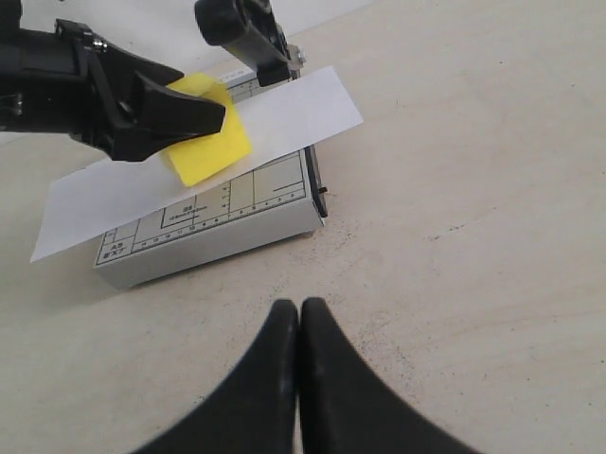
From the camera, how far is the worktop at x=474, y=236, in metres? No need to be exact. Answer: 0.31 m
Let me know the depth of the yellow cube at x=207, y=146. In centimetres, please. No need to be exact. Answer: 36 cm
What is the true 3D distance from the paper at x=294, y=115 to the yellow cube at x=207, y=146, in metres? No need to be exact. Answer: 0.09 m
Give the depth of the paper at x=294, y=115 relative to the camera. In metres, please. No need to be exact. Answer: 0.41 m
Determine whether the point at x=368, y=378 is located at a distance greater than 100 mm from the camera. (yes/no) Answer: no
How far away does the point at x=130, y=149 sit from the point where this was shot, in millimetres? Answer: 300 mm
